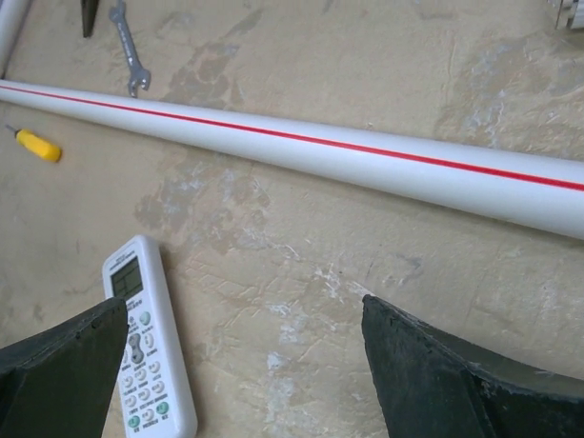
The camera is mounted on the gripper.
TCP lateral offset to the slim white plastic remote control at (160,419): 46 mm left
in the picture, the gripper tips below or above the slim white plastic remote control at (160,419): above
